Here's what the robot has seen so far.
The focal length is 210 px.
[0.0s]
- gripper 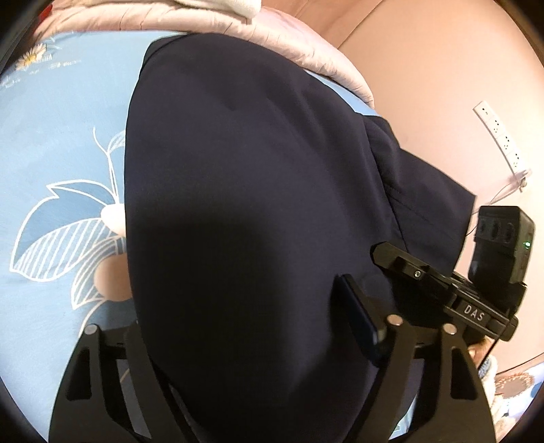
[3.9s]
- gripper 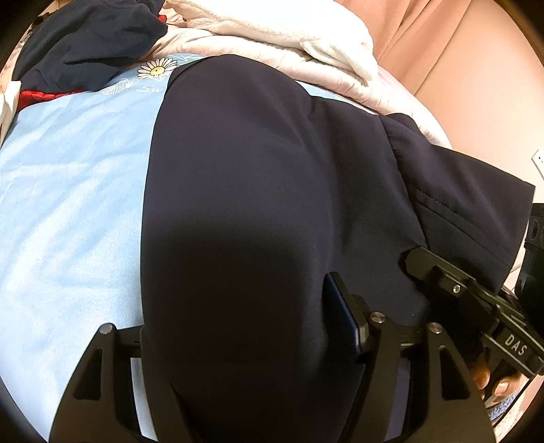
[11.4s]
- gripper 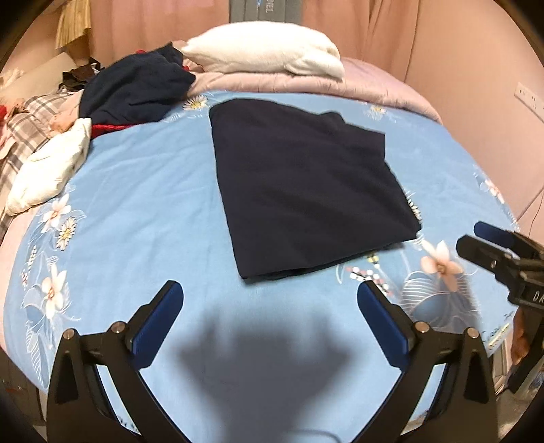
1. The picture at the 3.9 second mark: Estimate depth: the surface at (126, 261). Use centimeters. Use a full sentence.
The camera is separated from the surface at (126, 261) by 13 centimeters.
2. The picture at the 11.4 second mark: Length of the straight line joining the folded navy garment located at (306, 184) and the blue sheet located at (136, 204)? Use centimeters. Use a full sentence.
Between the folded navy garment located at (306, 184) and the blue sheet located at (136, 204), the distance is 25 centimeters.
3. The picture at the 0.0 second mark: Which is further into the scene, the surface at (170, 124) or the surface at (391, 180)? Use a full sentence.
Comparing the surface at (170, 124) with the surface at (391, 180), the object at greater depth is the surface at (391, 180).
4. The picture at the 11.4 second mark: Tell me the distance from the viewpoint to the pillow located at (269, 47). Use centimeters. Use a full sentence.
The pillow located at (269, 47) lies at roughly 47 centimeters from the camera.
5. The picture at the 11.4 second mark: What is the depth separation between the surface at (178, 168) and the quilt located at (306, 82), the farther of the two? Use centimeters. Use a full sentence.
The distance from the camera to the quilt located at (306, 82) exceeds that to the surface at (178, 168) by 23 centimeters.
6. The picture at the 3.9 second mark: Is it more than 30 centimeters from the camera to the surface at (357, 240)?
Nope.
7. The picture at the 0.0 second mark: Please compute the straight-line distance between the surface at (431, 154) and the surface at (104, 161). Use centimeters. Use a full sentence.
The Euclidean distance from the surface at (431, 154) to the surface at (104, 161) measures 118 centimeters.
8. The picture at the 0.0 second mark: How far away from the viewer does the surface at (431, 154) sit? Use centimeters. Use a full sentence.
The z-distance from the camera to the surface at (431, 154) is 78 centimeters.
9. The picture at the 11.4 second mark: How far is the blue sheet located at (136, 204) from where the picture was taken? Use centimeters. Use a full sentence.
The range from the camera to the blue sheet located at (136, 204) is 28 centimeters.
